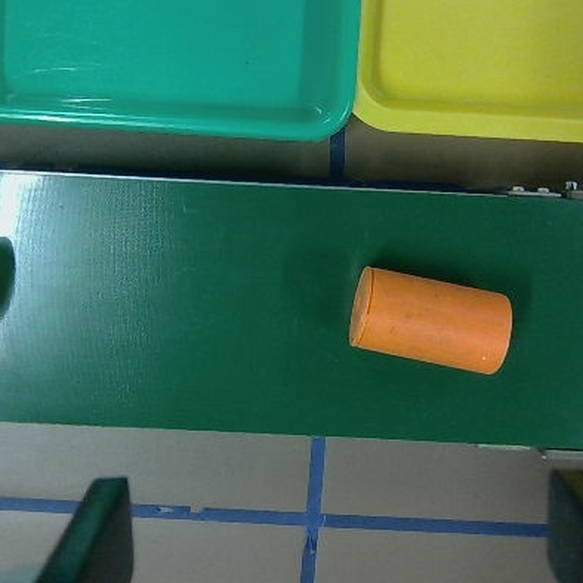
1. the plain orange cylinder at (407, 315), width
1.8 in
